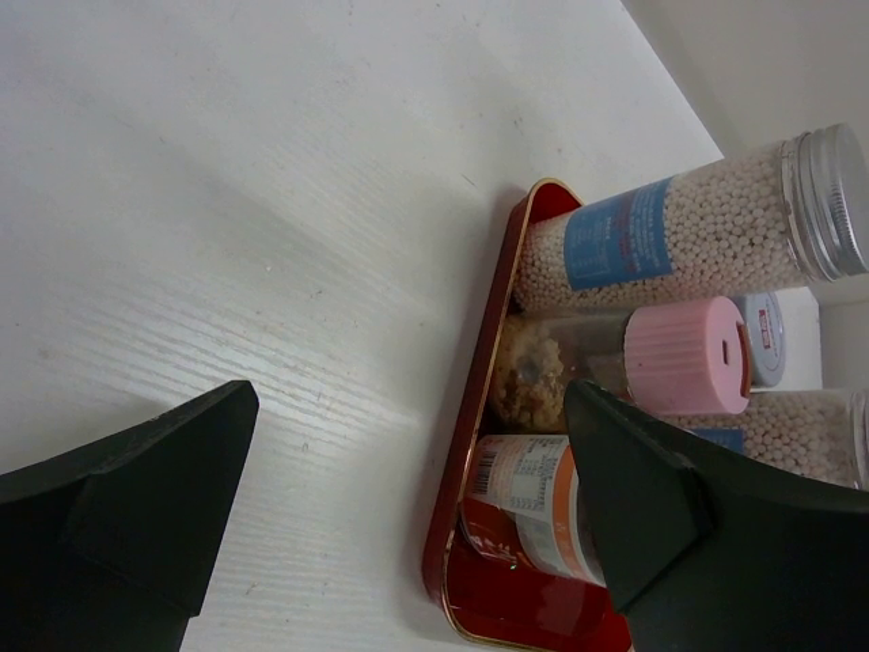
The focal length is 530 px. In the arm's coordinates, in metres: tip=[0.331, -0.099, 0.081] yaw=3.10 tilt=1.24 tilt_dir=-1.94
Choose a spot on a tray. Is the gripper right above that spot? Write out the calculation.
Tray: pixel (493, 603)
Going straight down, the gripper lands at: (288, 408)
Offset right in the picture: about 0.113 m
Offset up in the picture: about -0.087 m
Picture right, in the arm's axes = (cos(yaw), sin(yaw)) = (cos(3.10), sin(3.10)) = (-0.999, 0.042)
Picture up, in the arm's axes = (-sin(yaw), cos(yaw)) = (-0.042, -0.999)
Move = offset right * picture right + offset up * picture up = 0.113 * (-0.999, 0.042) + (-0.087) * (-0.042, -0.999) = (-0.109, 0.092) m
New position = tip + move = (0.331, -0.099) + (-0.109, 0.092) = (0.222, -0.007) m
Distance to move = sqrt((-0.109)^2 + 0.092^2) = 0.143 m
Lined up (within 0.02 m)? 0.143 >= 0.02, so no
